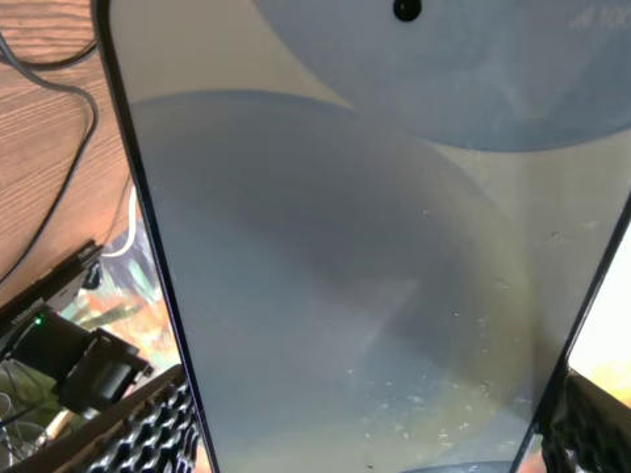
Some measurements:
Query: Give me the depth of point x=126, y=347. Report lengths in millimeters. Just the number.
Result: 514
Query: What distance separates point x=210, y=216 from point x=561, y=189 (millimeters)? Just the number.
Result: 55
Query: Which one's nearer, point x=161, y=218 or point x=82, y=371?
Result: point x=161, y=218
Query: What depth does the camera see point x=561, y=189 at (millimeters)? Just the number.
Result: 61
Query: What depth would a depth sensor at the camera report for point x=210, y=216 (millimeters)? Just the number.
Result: 71
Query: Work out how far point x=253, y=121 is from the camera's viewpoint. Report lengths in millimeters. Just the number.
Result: 63
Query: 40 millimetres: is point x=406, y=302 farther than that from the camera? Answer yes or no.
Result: Yes
